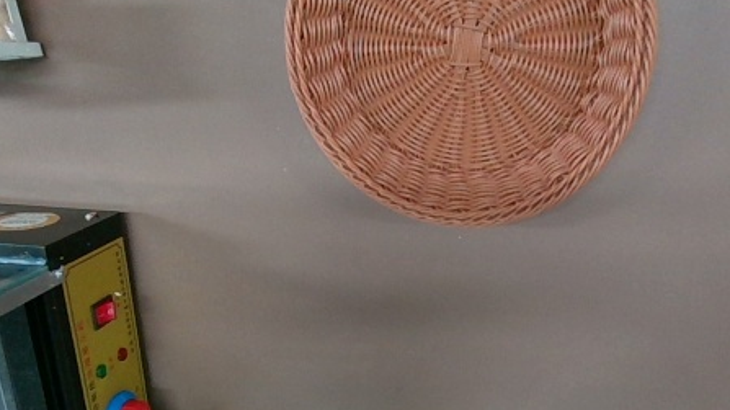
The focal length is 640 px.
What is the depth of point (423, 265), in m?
0.624
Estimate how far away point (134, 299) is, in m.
0.671
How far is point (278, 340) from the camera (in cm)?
67.3
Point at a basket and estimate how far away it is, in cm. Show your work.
Pixel: (472, 15)
Opposite edges: (288, 51), (654, 51)
Apparent span = 654 - 288 = 366 px
True span ~ 28.9 cm
Distance = focal length * true span / apparent span = 640 * 28.9 / 366 = 50.5 cm
